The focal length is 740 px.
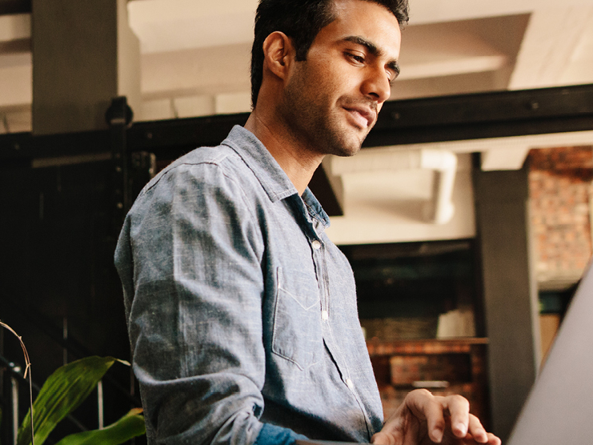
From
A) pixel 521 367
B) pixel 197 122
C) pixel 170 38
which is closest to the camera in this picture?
pixel 197 122

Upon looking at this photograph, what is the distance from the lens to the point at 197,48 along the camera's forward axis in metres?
5.07

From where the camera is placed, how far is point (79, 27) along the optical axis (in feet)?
12.1

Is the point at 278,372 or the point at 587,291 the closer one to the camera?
the point at 587,291

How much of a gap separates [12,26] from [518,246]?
5.27 m

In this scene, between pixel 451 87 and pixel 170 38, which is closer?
pixel 170 38

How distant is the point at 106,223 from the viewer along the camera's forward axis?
3.52m

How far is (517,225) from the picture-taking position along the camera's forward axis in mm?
7526

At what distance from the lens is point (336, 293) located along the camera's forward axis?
978 millimetres

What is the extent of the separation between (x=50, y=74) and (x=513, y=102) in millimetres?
2280

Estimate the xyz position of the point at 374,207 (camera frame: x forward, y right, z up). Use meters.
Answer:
(8.30, 0.85, 0.16)

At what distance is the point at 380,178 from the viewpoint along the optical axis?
23.5 feet

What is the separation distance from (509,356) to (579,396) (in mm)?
7070

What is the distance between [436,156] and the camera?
6.17 metres

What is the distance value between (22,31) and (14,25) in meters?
0.06

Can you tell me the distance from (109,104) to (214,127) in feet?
1.81

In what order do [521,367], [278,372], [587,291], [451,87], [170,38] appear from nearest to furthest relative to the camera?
[587,291] → [278,372] → [170,38] → [451,87] → [521,367]

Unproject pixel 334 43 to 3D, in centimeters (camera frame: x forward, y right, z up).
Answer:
(94, 5, 23)

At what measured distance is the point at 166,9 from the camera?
3.96 meters

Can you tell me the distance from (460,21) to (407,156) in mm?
1642

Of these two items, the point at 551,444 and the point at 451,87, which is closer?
the point at 551,444

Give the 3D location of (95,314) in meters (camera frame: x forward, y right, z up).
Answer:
(3.48, -0.97, -0.44)

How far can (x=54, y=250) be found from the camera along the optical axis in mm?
3622
